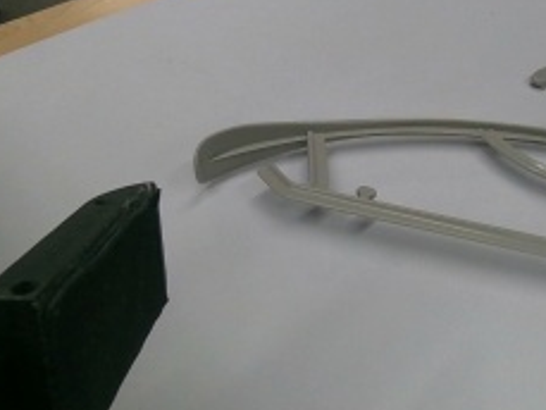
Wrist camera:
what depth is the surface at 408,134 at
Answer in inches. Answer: 11.9
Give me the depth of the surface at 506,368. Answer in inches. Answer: 8.3
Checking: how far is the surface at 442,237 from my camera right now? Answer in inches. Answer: 10.3
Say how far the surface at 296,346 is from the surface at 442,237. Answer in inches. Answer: 3.7
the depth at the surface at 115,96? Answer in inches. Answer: 14.3
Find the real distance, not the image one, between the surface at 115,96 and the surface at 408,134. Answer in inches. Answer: 7.9
